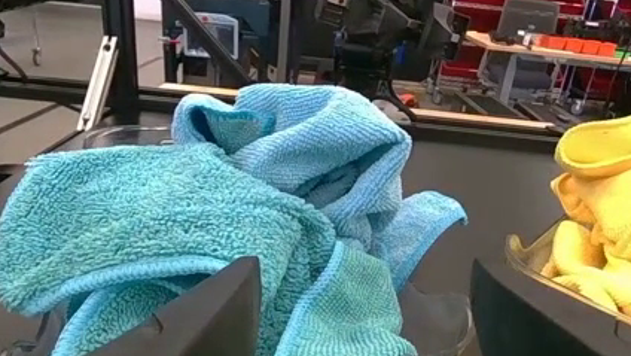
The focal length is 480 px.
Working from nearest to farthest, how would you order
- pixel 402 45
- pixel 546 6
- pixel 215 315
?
pixel 215 315 → pixel 402 45 → pixel 546 6

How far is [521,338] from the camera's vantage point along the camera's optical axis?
82mm

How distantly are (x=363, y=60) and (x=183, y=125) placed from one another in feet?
1.671

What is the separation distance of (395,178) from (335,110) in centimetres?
4.1

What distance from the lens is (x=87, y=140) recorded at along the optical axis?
597 millimetres

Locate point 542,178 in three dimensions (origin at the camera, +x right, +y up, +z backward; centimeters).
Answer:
(30.4, 0.0, -64.1)

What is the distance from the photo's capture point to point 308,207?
20.5 centimetres

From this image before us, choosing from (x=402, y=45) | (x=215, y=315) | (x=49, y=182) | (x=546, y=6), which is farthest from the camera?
(x=546, y=6)

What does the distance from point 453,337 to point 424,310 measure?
0.018 m

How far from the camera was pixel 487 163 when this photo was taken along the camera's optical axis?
0.674 meters

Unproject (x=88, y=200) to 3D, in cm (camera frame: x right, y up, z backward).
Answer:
(-9.4, -0.9, -20.0)

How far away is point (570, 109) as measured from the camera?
3591 millimetres

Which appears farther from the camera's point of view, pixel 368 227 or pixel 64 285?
pixel 368 227

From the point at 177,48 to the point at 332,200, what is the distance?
262.1 cm

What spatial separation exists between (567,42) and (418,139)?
111.19 inches

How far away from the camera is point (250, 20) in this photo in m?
2.685

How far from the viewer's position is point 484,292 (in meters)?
0.097

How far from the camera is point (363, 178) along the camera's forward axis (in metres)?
0.220

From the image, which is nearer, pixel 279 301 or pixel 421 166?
pixel 279 301

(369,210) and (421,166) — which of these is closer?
(369,210)

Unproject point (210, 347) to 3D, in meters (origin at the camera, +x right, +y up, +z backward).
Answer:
(-0.015, -0.025, -0.071)

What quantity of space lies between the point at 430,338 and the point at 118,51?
2.103ft

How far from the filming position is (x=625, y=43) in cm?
320.8
